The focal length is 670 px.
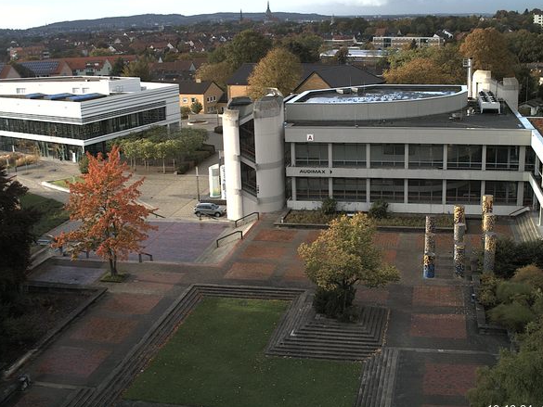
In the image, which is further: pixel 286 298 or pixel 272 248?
pixel 272 248

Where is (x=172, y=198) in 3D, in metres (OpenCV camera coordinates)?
(-8.42, -0.40, 57.20)

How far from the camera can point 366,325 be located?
30.9 meters

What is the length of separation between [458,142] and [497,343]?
19.9 m

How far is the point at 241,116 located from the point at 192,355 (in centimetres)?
2376

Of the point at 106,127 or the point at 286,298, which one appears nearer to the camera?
the point at 286,298

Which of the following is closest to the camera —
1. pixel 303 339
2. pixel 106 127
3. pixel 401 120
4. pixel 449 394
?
pixel 449 394

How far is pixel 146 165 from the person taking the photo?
6914cm

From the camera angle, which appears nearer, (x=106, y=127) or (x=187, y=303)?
(x=187, y=303)

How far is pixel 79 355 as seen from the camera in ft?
97.8

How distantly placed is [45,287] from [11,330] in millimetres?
9023

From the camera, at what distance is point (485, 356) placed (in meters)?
27.9

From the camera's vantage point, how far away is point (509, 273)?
35653mm

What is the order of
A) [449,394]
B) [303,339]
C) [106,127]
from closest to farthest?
[449,394] → [303,339] → [106,127]

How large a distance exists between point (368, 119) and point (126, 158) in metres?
31.1

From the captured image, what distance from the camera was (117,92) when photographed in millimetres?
79705

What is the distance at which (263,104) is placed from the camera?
47.3 meters

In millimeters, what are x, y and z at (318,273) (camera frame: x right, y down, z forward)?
(2163, 3222, 30803)

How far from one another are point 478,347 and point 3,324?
19974mm

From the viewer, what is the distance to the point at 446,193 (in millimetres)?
47168

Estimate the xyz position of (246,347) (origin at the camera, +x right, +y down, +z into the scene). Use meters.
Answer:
(-1.11, 6.36, 29.87)

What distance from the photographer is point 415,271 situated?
37.4 metres

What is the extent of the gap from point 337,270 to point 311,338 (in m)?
3.28
